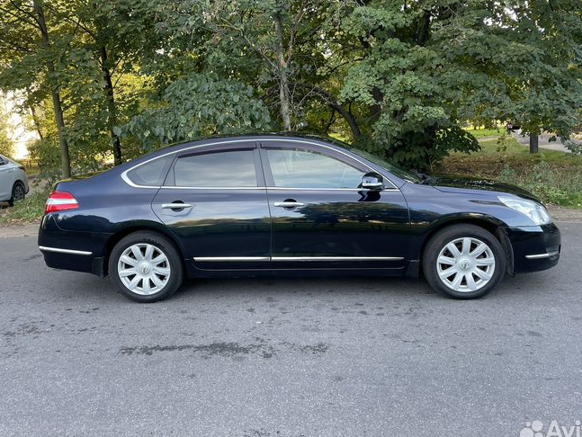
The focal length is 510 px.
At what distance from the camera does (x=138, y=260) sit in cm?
488

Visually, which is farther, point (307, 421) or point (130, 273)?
point (130, 273)

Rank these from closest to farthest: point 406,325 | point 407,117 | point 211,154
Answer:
point 406,325
point 211,154
point 407,117

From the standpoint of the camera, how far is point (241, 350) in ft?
12.7

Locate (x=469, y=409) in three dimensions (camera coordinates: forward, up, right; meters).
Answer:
(2.99, -1.11, 1.04)

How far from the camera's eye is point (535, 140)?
19545 mm

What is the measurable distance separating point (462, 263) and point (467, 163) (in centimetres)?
1281

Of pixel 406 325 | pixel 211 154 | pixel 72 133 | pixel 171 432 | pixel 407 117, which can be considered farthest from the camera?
pixel 72 133

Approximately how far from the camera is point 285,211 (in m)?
4.76

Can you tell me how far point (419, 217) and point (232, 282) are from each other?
210 centimetres

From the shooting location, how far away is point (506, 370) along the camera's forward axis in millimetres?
3433

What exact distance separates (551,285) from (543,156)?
48.0ft

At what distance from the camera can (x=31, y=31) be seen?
11494mm

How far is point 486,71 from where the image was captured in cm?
928

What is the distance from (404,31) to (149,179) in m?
7.57

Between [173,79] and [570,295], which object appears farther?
[173,79]

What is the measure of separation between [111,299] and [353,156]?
9.07 ft

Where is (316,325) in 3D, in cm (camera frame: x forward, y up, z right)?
(426, -89, 21)

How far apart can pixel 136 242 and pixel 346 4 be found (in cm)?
545

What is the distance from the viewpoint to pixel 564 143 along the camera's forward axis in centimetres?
904

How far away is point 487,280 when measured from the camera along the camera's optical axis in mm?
4690

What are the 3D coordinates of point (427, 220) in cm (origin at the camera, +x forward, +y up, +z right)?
(468, -2, 125)

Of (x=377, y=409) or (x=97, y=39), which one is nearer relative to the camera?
(x=377, y=409)
